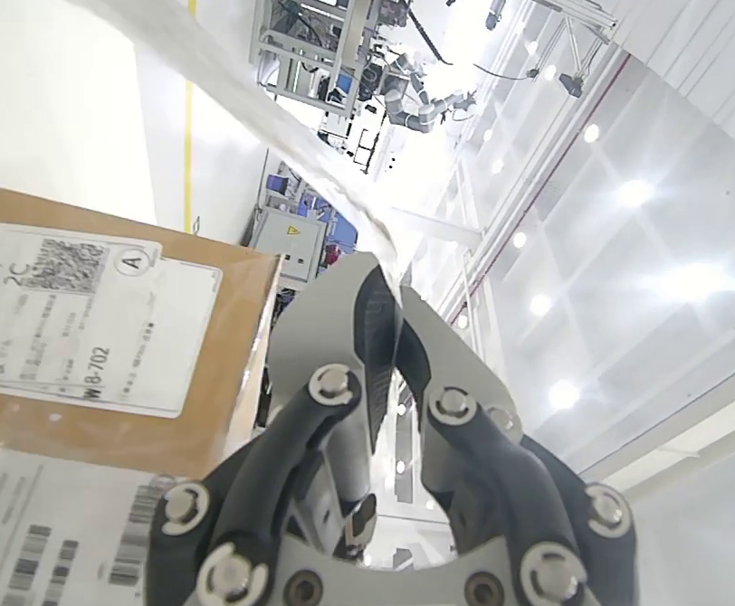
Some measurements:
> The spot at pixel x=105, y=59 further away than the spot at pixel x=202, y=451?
Yes
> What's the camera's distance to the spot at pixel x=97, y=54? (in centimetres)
About 31.1cm
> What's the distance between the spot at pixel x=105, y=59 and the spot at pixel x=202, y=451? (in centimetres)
About 31.2cm
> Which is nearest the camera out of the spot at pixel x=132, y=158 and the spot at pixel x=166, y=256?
The spot at pixel x=166, y=256
